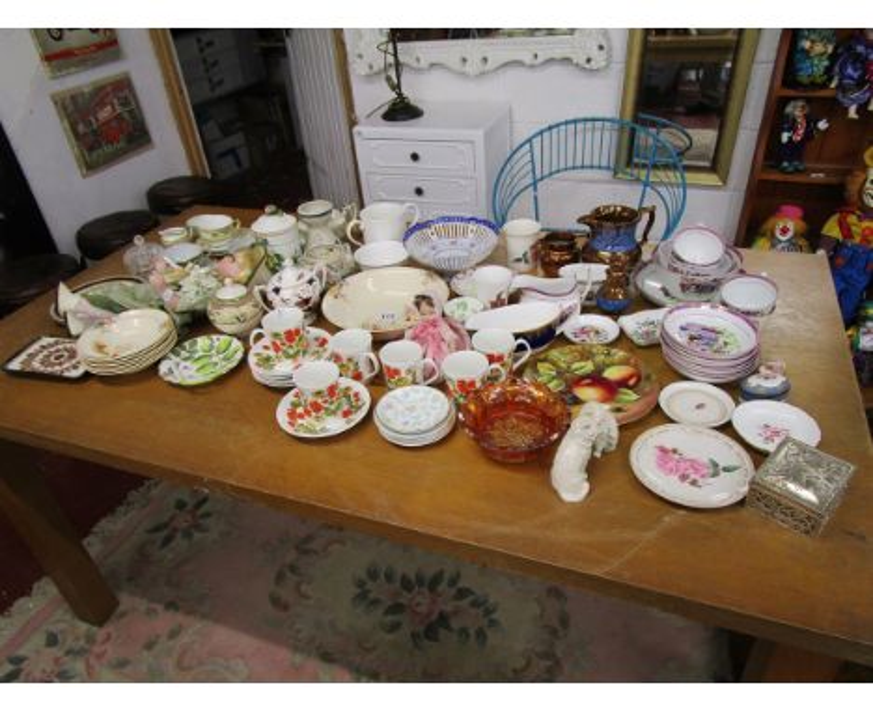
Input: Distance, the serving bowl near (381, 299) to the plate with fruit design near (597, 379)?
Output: 0.49 m
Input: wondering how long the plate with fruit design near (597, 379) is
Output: 0.22 m
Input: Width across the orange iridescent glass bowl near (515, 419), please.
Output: 0.17 m
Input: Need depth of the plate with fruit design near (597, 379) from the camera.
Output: 1.47 m
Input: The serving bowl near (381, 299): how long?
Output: 0.25 m
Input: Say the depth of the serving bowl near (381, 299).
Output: 1.74 m
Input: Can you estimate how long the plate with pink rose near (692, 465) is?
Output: 0.18 m
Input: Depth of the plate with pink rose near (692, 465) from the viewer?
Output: 1.30 m
